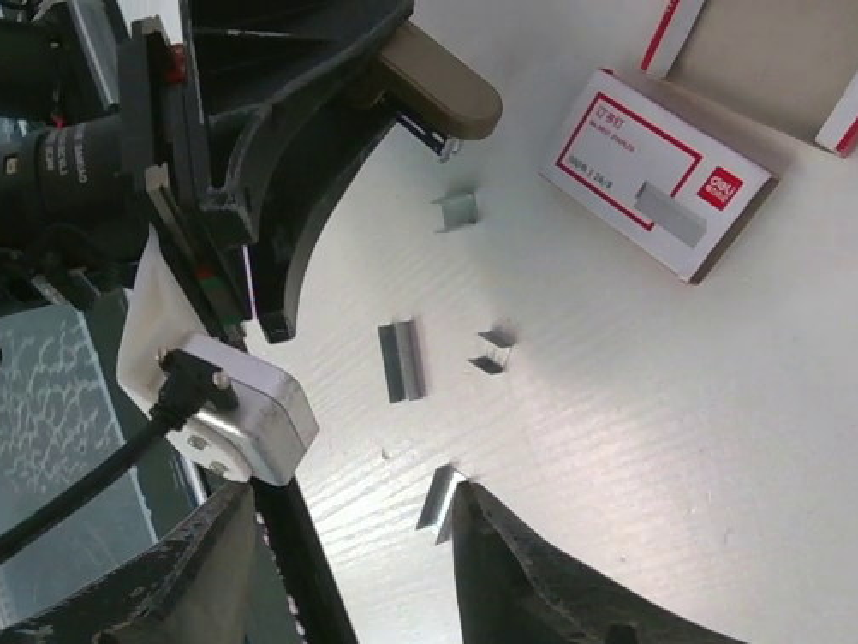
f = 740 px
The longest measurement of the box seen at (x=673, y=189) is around 6.8 centimeters.
